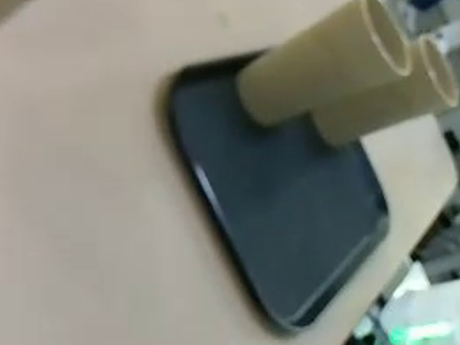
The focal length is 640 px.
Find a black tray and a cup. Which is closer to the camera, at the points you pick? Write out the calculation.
Black tray: pixel (298, 203), depth ~ 66.6 cm
Cup: pixel (356, 50), depth ~ 55.3 cm
Compare the depths: 55.3 < 66.6
Answer: cup
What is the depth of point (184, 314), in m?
0.475
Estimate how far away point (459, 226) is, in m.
3.057
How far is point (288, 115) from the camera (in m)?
0.636
